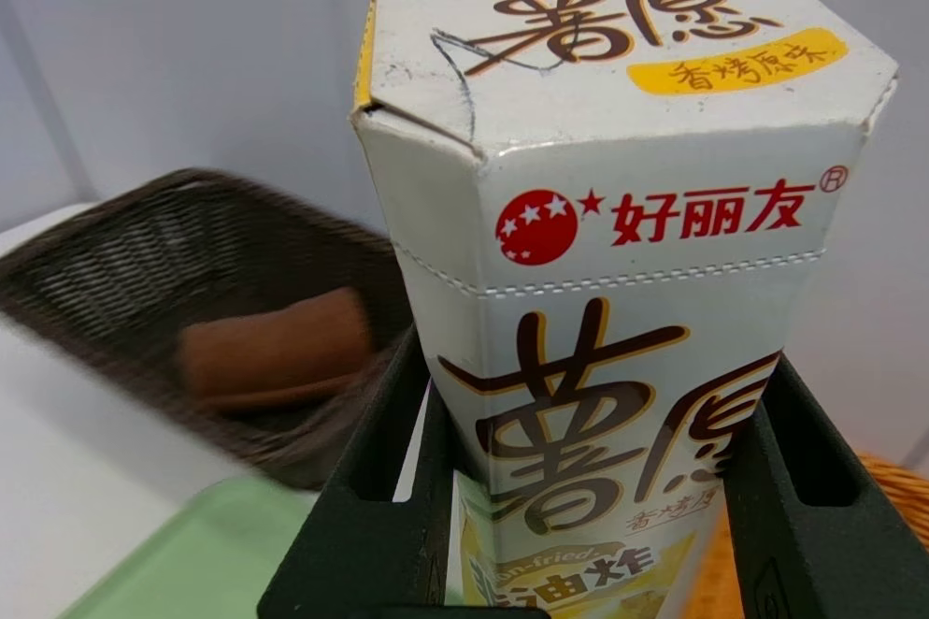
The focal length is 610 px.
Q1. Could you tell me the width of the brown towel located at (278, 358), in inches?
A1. I'd say 2.6 in.

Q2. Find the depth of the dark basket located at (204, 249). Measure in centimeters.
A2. Depth: 53.8 cm.

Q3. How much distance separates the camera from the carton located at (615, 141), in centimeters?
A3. Somewhere near 6.1 cm.

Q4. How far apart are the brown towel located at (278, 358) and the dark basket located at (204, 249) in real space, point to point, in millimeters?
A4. Roughly 202 mm.

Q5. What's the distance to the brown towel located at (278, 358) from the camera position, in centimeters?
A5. Around 40.7 cm.

